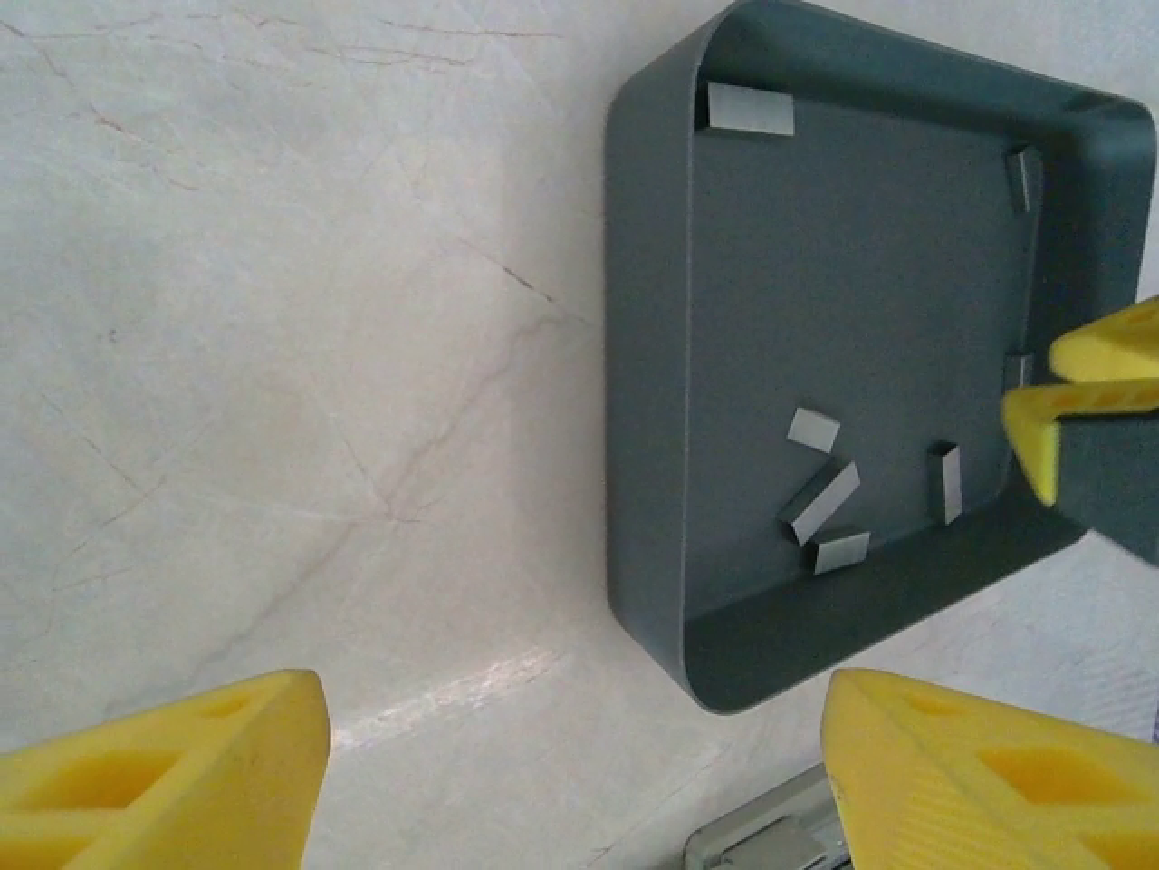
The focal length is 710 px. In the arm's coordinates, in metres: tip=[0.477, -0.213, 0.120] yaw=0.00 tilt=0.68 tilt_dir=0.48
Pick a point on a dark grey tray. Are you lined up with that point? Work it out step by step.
Dark grey tray: at (852, 267)
Going straight down, the gripper lands at: (340, 533)
Error right in the image ≈ 0.186 m
Error up in the image ≈ 0.068 m
Image right, in the arm's axes = (cos(yaw), sin(yaw)) = (cos(0.00), sin(0.00)) = (1.000, 0.000)
Image up, in the arm's axes = (-sin(yaw), cos(yaw)) = (0.000, 1.000)
Move = error right × image right + error up × image up = 0.186 × (1.000, 0.000) + 0.068 × (0.000, 1.000) = (0.186, 0.068) m
Goal = tip + move = (0.477, -0.213) + (0.186, 0.068) = (0.663, -0.145) m
Distance to move = √(0.186² + 0.068²) = 0.198 m
Lined up (within 0.02 m)? 0.198 ≥ 0.02, so no
